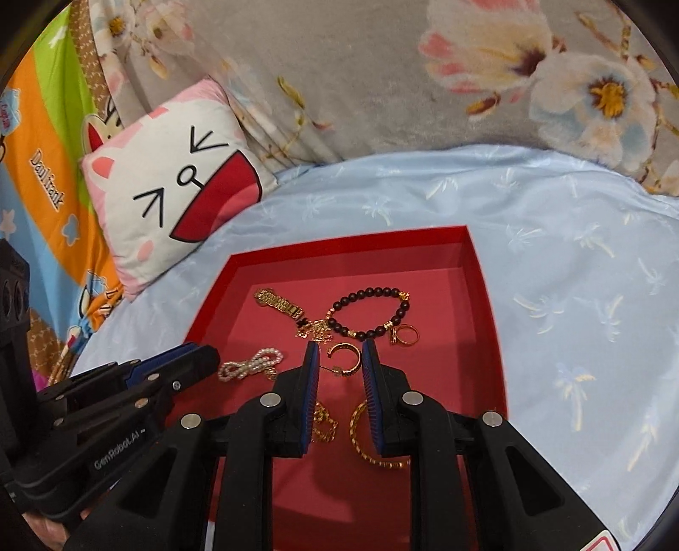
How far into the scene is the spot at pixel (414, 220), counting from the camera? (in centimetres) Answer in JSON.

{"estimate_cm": 29.3}

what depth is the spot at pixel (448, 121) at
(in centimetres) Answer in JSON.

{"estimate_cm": 30.0}

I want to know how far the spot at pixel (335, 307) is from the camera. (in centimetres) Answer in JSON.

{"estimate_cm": 23.7}

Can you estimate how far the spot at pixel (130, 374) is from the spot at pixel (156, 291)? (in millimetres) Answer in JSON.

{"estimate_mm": 330}

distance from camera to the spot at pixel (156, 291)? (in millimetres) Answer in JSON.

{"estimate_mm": 377}

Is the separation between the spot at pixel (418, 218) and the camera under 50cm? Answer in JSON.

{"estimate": true}

